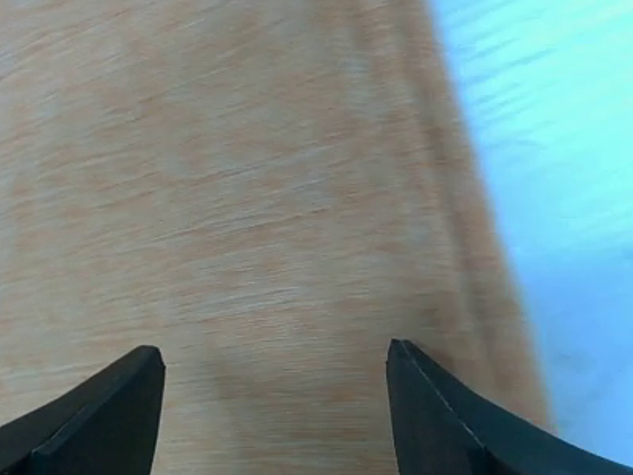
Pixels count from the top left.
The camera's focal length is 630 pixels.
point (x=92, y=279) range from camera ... 0.208 m
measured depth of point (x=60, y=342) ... 0.215 m
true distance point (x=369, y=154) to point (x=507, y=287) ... 0.051 m
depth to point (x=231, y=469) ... 0.194 m
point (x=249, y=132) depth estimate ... 0.185 m
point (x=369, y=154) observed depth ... 0.173 m
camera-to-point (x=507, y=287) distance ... 0.163 m
